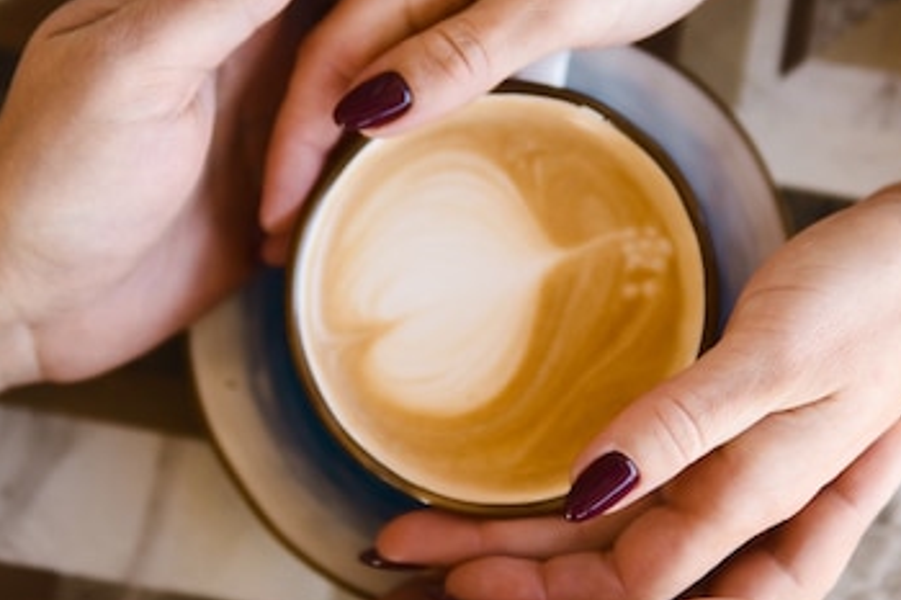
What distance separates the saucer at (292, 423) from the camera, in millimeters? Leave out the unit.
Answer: 526
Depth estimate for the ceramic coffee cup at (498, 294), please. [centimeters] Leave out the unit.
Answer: 51.0
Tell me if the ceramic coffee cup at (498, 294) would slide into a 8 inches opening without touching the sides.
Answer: Yes
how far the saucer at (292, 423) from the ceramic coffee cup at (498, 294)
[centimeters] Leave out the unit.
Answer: 6.2
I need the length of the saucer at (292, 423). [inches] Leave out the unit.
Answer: 6.0
